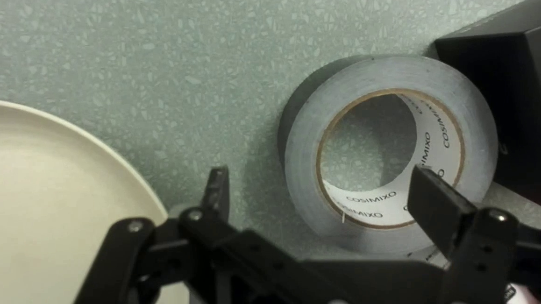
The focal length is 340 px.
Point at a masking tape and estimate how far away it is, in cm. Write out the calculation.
Location: (360, 219)
Edges: (387, 55), (387, 253)
Apparent span = 253 − 55 = 198 px
Physical span ≈ 11.3 cm
Depth = focal length × physical span / apparent span = 340 × 11.3 / 198 = 19.4 cm
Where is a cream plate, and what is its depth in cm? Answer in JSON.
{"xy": [45, 186], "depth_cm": 24.3}
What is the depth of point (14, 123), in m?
0.23
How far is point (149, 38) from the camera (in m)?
0.23
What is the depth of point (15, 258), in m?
0.25
